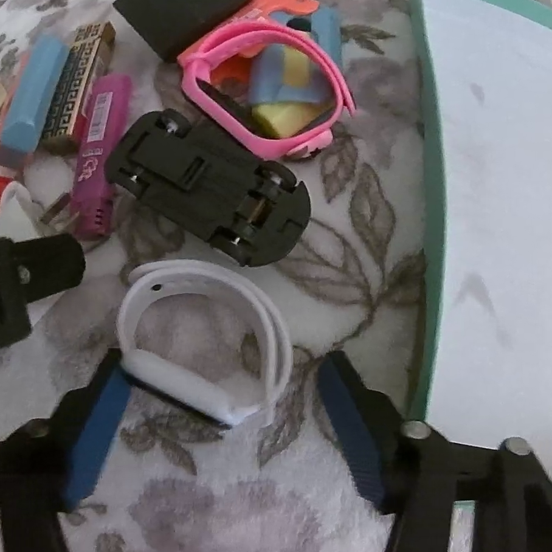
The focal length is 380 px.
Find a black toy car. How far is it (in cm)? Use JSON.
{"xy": [247, 205], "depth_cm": 11.7}
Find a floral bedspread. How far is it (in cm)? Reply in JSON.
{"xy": [200, 520], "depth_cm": 11.1}
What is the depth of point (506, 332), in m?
0.107
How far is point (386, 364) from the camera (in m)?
0.116
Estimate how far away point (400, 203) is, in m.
0.130
